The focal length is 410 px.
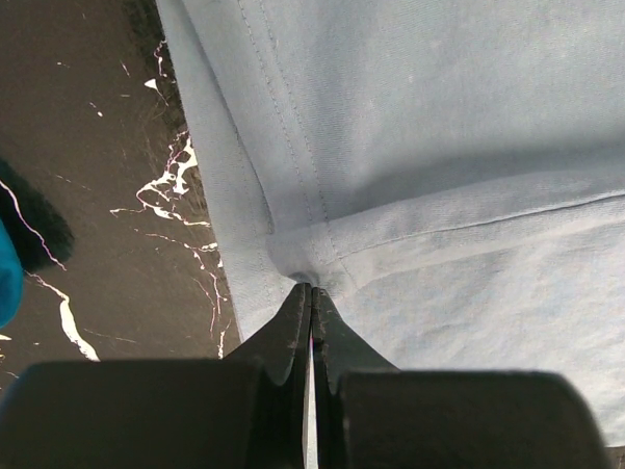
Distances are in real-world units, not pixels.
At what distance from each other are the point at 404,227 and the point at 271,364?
10.5 cm

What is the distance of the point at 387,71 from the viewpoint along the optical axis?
14.8 centimetres

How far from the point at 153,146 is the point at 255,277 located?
0.068 meters

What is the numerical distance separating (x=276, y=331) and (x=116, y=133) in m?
0.102

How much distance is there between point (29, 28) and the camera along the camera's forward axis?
0.134 meters

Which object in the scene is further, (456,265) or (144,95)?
(456,265)

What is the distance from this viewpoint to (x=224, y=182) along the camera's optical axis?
161mm

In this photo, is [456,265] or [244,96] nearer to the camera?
[244,96]

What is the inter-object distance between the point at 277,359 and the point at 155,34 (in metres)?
0.117

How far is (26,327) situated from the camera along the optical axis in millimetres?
183

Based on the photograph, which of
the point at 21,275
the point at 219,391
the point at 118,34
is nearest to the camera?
the point at 219,391

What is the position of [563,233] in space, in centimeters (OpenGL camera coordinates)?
(11.2, 0.0, -17.8)

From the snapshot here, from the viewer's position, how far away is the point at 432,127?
0.157 meters

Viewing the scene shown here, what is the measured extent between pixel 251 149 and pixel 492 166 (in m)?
0.098

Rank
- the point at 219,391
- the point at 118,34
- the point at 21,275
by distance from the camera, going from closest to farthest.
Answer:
the point at 219,391
the point at 118,34
the point at 21,275

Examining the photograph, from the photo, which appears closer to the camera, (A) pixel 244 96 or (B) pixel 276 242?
(A) pixel 244 96

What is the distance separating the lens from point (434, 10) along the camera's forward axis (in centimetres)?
13.9

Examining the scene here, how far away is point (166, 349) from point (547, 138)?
0.631 ft

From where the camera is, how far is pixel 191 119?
0.150 meters

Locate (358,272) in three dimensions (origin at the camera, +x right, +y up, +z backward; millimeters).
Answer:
(20, -17, -178)

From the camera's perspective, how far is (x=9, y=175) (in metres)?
0.154

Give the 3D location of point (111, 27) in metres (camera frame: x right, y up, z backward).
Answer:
(-0.067, 0.069, -0.136)

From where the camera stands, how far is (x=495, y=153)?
0.163 m
